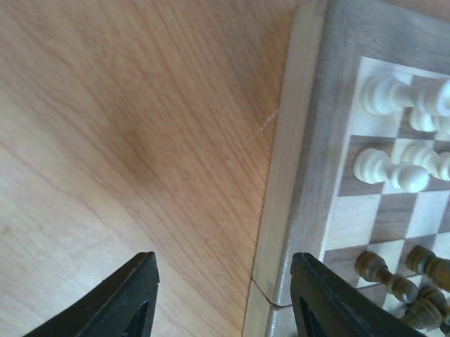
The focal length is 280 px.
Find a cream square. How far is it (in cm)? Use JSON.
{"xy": [355, 210], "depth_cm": 13.9}
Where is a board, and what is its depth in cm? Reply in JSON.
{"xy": [330, 215], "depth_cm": 13.3}
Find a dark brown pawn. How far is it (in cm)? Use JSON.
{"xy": [370, 267], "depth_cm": 14.5}
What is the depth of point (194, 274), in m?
0.144
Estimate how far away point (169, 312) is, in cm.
14.5
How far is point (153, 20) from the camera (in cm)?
10.4
